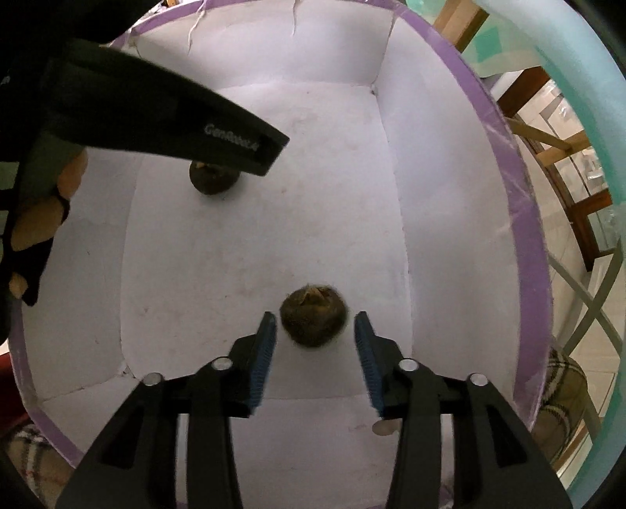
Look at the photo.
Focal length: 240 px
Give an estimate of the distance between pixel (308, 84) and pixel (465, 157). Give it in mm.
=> 187 millimetres.
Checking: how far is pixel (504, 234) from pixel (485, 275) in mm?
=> 24 millimetres.
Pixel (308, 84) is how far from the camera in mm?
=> 208 millimetres.
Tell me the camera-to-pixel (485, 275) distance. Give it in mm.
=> 100 millimetres.
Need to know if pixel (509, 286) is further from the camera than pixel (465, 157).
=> No.
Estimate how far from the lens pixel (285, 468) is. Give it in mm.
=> 107 millimetres.
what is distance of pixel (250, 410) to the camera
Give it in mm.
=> 62 millimetres.
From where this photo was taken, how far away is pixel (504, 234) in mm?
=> 86 millimetres.
